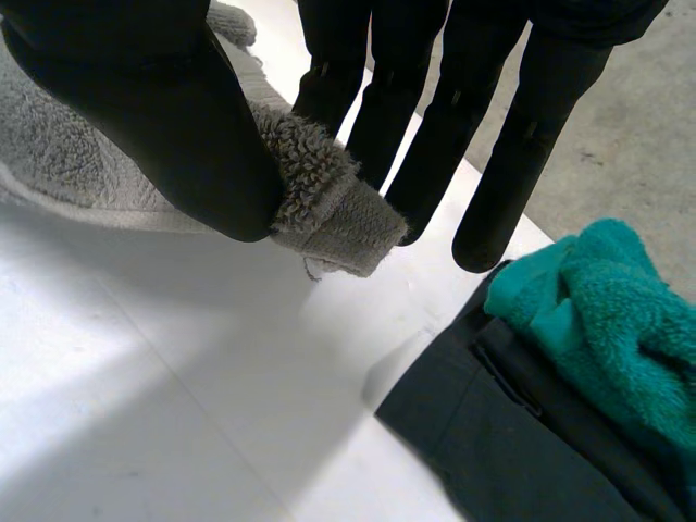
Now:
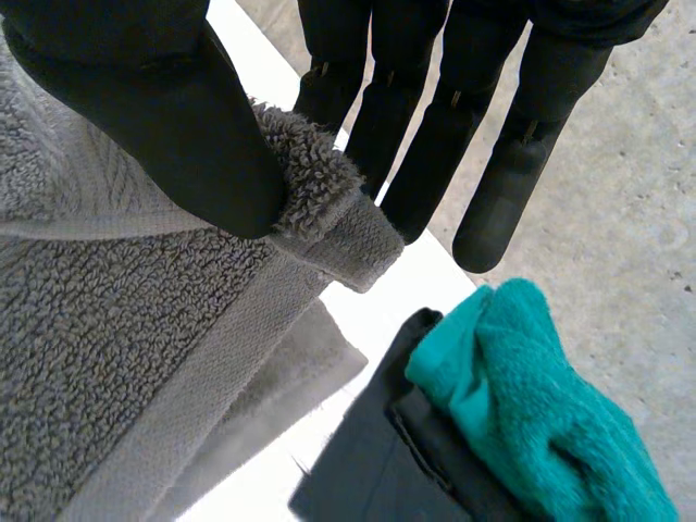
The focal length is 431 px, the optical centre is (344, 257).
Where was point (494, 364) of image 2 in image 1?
[577, 284]
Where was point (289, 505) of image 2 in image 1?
[375, 414]
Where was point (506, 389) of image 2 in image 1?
[588, 298]
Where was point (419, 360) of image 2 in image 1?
[497, 290]
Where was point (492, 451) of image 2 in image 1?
[580, 367]
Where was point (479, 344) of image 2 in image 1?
[563, 281]
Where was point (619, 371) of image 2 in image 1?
out of view
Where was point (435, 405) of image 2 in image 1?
[517, 331]
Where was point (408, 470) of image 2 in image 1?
[493, 394]
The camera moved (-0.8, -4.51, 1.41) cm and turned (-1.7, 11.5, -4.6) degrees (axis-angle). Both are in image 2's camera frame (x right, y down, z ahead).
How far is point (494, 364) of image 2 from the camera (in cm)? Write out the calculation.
Match in image 1: (577, 284)
Lens distortion: small
Corrected for the turn = (577, 284) rotated by (1.7, -11.5, 4.6) degrees = (473, 283)
Parallax in y = 283 - 364 = -81 px
Pixels from centre = 283 - 257 = 26 px
Depth = (focal length * move down - pixels from centre * move ahead) / parallax = (431 * (-4.51) - 26 * 1.41) / (-81) = (-1943.81 - 36.66) / (-81) = -1980.47 / (-81) = 24.5 cm
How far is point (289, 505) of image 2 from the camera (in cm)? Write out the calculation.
Match in image 1: (375, 414)
Lens distortion: small
Corrected for the turn = (375, 414) rotated by (1.7, -11.5, 4.6) degrees = (276, 399)
Parallax in y = 399 - 505 = -106 px
Pixels from centre = 399 - 257 = 142 px
Depth = (focal length * move down - pixels from centre * move ahead) / parallax = (431 * (-4.51) - 142 * 1.41) / (-106) = (-1943.81 - 200.22) / (-106) = -2144.03 / (-106) = 20.2 cm
